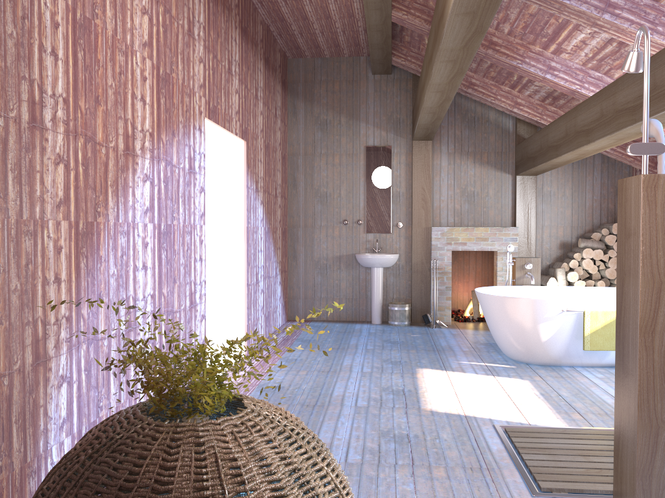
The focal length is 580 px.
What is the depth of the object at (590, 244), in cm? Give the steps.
Endpoints: (577, 242), (605, 246)
Actual size ≈ 35.2 cm
Size in pixels = √((605 − 577)² + (246 − 242)²) = 28 px
Distance = focal length × actual size ÷ size in pixels = 580 × 35.2 ÷ 28 = 729.1 cm
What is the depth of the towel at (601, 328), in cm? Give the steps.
Endpoints: (599, 310), (599, 350)
Actual size ≈ 34.9 cm
Size in pixels = 350 − 310 = 40 px
Distance = focal length × actual size ÷ size in pixels = 580 × 34.9 ÷ 40 = 506.1 cm
